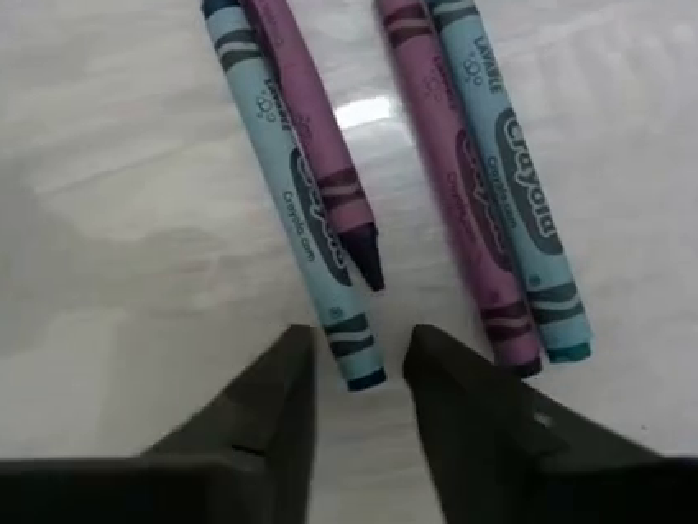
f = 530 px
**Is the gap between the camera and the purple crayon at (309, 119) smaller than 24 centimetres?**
yes

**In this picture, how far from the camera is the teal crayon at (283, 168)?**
11 centimetres, roughly.

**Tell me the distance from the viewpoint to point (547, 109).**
Close to 11 centimetres.

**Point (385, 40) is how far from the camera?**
Maybe 11 centimetres.

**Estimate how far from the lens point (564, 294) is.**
Point (564, 294) sits about 10 centimetres away.

